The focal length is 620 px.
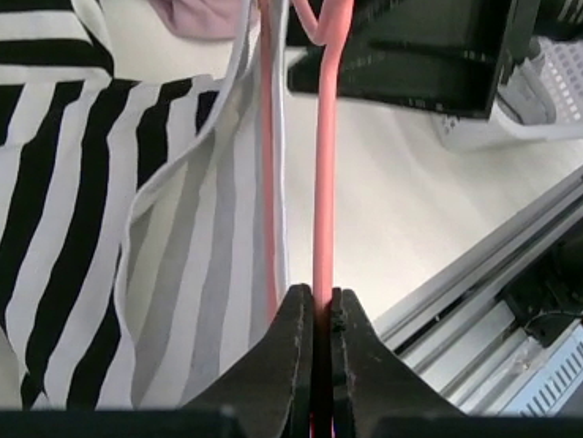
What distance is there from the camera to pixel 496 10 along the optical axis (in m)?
0.227

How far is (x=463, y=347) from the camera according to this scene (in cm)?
54.1

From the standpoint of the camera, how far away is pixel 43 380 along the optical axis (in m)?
0.355

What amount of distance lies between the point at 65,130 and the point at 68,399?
0.175m

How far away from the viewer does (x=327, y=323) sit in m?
0.115

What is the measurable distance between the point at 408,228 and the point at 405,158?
0.247 ft

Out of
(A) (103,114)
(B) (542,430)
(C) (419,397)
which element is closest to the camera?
(B) (542,430)

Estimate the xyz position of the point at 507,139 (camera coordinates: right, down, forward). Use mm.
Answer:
(202, -74, 560)

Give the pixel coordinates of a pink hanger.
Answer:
[321, 132]

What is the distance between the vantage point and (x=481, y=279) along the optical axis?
0.584 metres

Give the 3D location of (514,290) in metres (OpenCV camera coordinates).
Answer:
(0.216, 0.069, 0.584)

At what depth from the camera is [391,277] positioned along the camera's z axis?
53.7 cm

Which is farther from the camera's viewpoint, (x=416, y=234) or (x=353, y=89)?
(x=416, y=234)

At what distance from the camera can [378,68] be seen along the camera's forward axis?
0.783 ft

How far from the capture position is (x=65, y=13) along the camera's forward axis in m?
0.443

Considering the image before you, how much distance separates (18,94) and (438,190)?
1.245ft

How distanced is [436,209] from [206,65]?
0.834 ft

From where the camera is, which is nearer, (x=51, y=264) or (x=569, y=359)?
(x=51, y=264)
